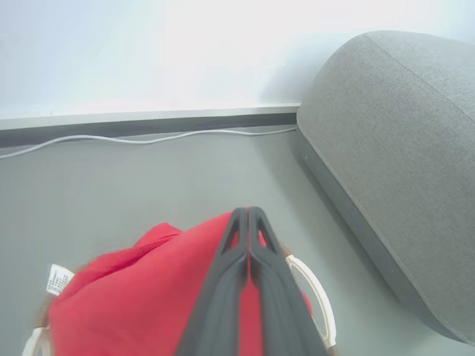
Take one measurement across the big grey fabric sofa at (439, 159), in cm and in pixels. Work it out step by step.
Real span ≈ 52.0 cm
Endpoints: (439, 38), (439, 333)
Apparent span = 333 - 38 = 295 px
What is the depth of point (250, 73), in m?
0.607
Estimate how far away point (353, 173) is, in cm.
47.7
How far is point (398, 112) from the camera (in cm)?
39.1
